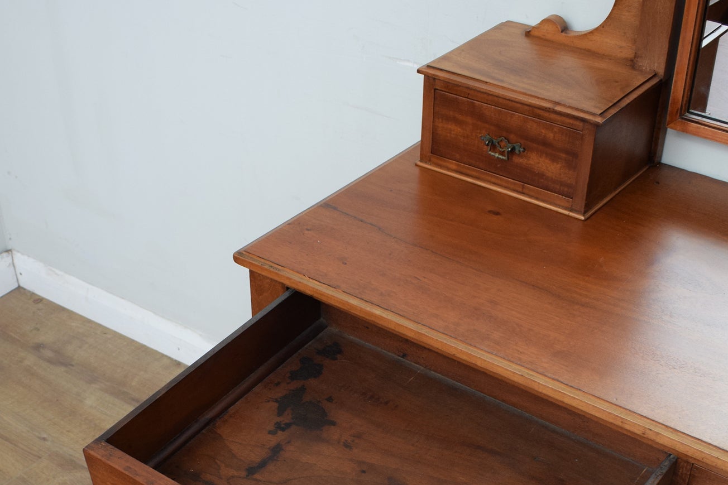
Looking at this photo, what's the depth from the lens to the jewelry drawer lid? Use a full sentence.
The jewelry drawer lid has a depth from the camera of 5.5 ft.
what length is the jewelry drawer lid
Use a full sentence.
Judging from the image, the jewelry drawer lid is about 0.9 ft long.
